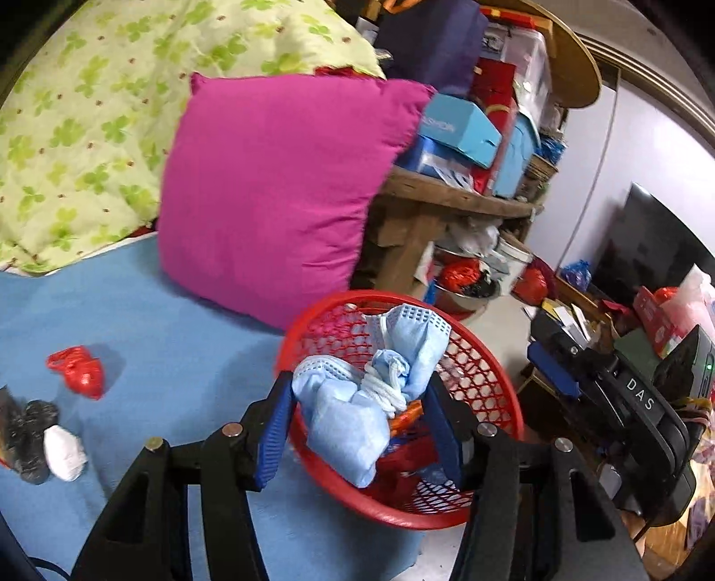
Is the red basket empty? No, there are some items inside it.
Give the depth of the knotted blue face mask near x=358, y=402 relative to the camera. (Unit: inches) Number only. 4.0
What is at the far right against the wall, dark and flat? A black flat screen
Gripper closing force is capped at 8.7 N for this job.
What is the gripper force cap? 8.7 N
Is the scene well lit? Yes, the scene is bright enough to see its objects and colours clearly.
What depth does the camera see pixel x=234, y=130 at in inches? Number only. 10.3
